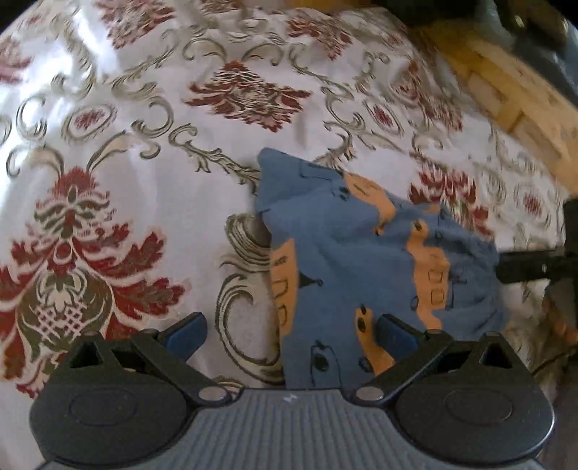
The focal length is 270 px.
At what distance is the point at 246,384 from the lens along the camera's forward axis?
0.134 meters

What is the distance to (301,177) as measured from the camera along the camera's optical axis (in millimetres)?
189

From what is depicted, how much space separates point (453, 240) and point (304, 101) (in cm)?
25.4

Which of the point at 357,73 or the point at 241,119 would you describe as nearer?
the point at 241,119

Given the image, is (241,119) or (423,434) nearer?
(423,434)

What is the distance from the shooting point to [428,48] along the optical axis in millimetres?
522

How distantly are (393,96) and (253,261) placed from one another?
1.408 feet

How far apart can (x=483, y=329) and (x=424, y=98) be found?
446 mm

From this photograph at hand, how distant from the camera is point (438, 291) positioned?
183 millimetres

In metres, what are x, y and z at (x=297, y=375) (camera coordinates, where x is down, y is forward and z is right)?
(0.064, 0.128, 0.002)

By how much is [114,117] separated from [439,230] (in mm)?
328

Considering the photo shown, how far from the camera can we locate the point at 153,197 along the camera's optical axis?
181 mm

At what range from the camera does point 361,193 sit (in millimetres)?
186

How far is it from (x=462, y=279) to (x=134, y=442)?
23.4 centimetres

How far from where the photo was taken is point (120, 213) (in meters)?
0.166

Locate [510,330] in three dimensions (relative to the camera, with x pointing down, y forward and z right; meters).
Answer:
(0.082, 0.197, 0.222)

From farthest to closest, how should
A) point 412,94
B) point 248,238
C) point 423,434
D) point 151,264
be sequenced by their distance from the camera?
point 412,94, point 248,238, point 151,264, point 423,434

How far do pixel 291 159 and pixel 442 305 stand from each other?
162 mm

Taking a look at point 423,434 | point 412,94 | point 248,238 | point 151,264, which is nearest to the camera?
point 423,434

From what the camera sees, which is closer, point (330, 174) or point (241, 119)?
point (330, 174)

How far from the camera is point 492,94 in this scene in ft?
1.491

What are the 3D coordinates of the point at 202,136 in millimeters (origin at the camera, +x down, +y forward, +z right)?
(-110, 234, -87)

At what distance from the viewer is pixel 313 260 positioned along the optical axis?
15.5 centimetres
